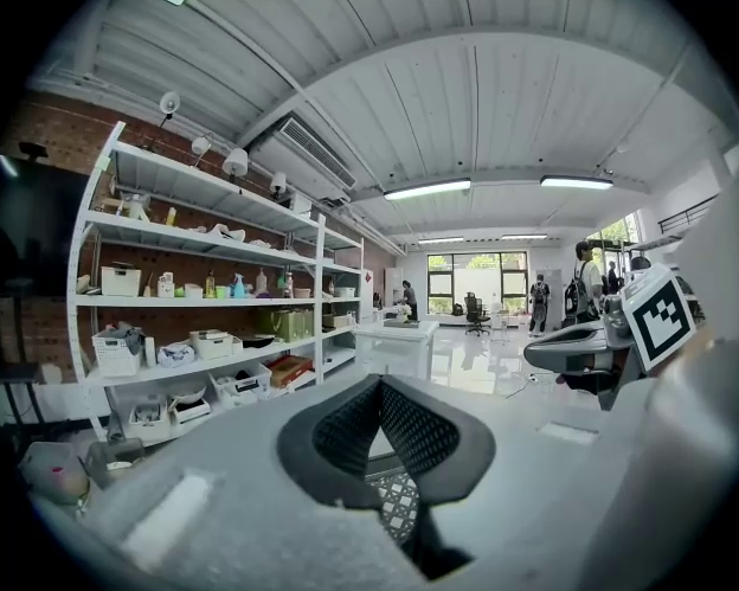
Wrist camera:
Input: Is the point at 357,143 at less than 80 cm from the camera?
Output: no
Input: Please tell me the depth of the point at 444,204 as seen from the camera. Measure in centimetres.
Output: 299.3 cm
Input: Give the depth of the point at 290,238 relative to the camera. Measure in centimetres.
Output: 211.4 cm
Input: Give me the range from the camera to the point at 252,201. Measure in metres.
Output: 1.201 m
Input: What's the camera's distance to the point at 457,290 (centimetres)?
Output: 525.3 cm
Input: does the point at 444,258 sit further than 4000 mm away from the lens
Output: yes
